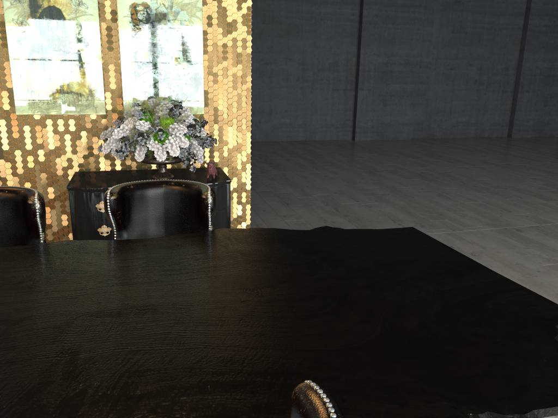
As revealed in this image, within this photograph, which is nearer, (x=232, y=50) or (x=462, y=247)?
(x=232, y=50)

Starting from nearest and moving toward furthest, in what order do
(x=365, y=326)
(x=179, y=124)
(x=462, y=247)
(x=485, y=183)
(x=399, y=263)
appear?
(x=365, y=326) → (x=399, y=263) → (x=179, y=124) → (x=462, y=247) → (x=485, y=183)

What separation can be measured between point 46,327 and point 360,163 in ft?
26.9

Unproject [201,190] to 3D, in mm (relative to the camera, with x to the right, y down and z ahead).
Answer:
(-358, -65, 2241)

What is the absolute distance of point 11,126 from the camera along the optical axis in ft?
13.4

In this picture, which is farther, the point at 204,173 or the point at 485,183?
the point at 485,183

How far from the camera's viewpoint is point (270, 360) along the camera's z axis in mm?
1206

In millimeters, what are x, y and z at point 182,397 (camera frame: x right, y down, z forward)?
(-212, 425, 1064)

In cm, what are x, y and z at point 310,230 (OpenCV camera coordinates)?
(14, 12, 221)

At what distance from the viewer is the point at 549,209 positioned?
617cm

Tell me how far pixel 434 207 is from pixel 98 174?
4067 millimetres

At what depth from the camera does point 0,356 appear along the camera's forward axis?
1.20 metres

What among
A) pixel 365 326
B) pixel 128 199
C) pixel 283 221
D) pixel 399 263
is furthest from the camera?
pixel 283 221

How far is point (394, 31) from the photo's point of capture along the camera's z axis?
463 inches

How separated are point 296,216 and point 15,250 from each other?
3939 mm

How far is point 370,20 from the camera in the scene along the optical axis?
1152cm

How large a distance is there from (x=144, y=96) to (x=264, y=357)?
3545mm

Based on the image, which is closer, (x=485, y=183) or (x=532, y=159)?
(x=485, y=183)

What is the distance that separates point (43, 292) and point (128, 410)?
0.70 meters

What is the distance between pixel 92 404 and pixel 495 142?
43.0 feet

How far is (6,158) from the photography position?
4133 mm

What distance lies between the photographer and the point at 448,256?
193 cm

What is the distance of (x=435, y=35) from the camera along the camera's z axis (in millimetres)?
12262
